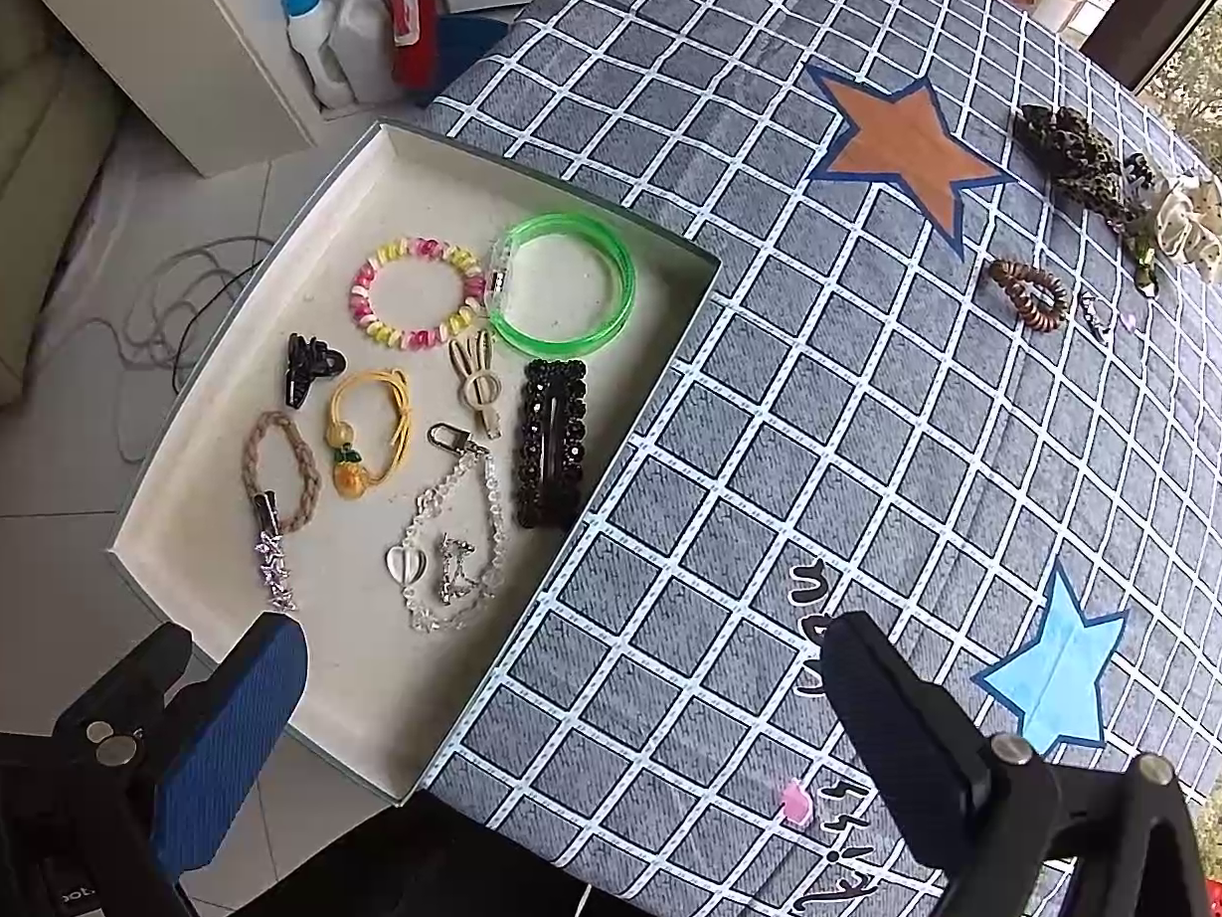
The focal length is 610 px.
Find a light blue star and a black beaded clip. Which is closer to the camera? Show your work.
Light blue star: at (1056, 662), depth: about 24.9 cm
Black beaded clip: at (551, 444), depth: about 28.4 cm
Comparison: 24.9 < 28.4
Closer to the camera: light blue star
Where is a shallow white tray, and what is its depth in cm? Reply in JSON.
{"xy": [221, 454], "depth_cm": 30.2}
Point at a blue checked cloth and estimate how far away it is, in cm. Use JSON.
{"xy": [778, 364], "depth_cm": 29.4}
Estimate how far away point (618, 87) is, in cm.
33.8
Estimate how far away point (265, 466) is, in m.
0.297
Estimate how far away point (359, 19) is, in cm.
81.5
